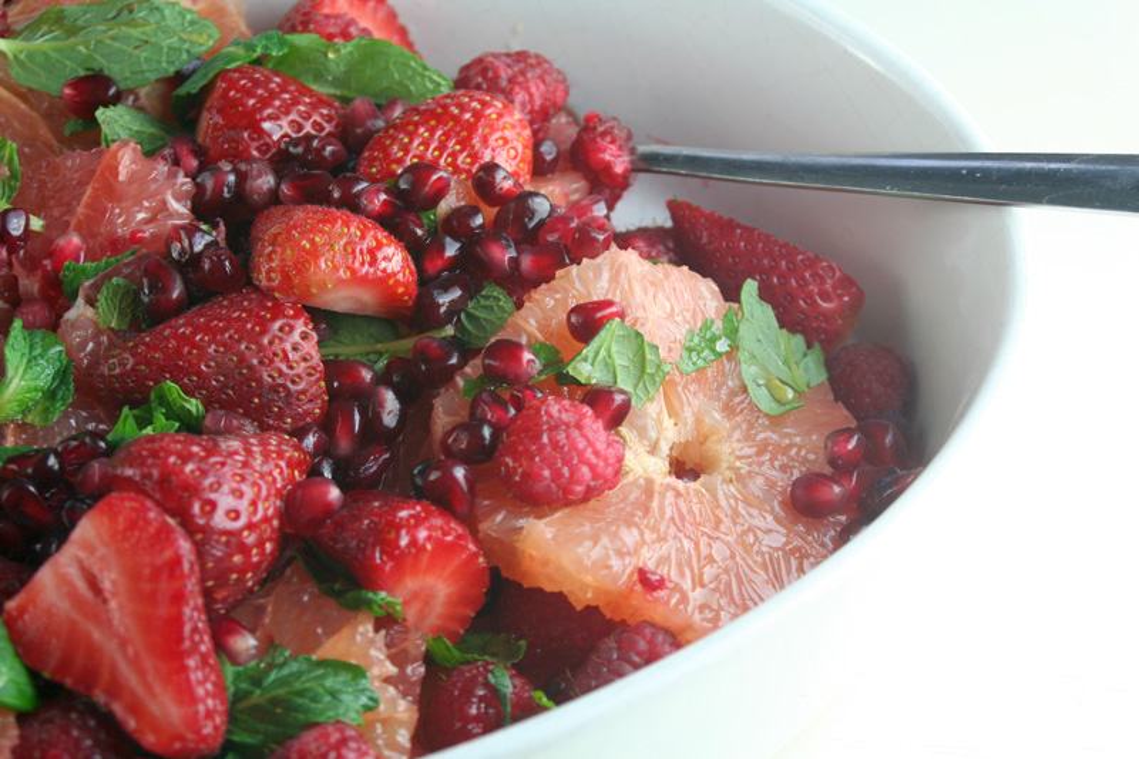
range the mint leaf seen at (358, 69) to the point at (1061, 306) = 166 millimetres
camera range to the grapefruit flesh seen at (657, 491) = 243 millimetres
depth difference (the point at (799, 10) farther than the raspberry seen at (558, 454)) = 79 millimetres
